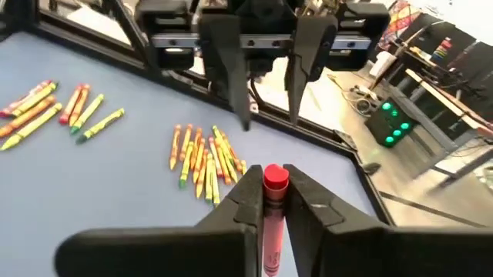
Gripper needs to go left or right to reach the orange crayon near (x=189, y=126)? left
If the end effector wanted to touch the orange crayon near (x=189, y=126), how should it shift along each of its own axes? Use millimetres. left by 109 millimetres; down by 81 millimetres; forward by 316 millimetres
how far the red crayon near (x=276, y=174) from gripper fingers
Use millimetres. approx. 18 millimetres
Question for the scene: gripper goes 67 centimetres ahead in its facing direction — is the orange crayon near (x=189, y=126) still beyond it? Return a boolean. false
